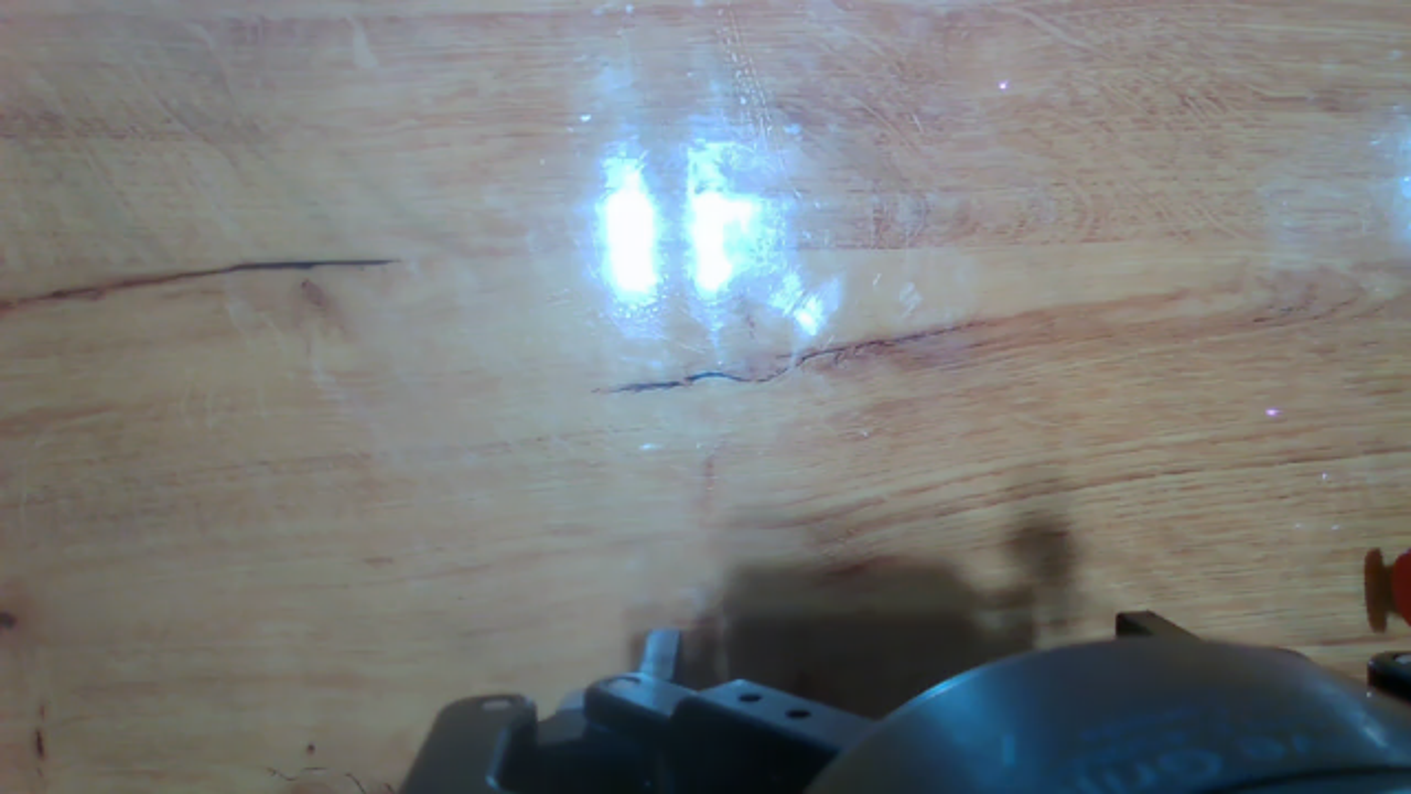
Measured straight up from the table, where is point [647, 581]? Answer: 0.0 cm
